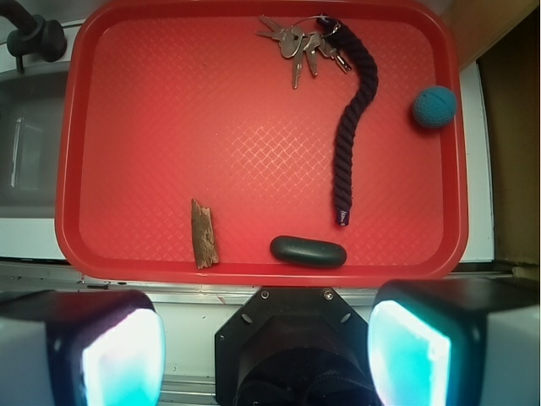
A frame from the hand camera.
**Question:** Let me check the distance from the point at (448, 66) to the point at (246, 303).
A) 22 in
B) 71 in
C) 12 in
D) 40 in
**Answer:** C) 12 in

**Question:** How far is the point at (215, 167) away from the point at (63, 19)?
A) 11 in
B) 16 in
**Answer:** A) 11 in

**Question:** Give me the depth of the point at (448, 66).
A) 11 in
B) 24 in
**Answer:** A) 11 in

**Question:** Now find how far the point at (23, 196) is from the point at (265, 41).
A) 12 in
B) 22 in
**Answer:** A) 12 in

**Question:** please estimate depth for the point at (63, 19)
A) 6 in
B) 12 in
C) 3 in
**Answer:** B) 12 in

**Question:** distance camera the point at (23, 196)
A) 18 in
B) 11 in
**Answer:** B) 11 in

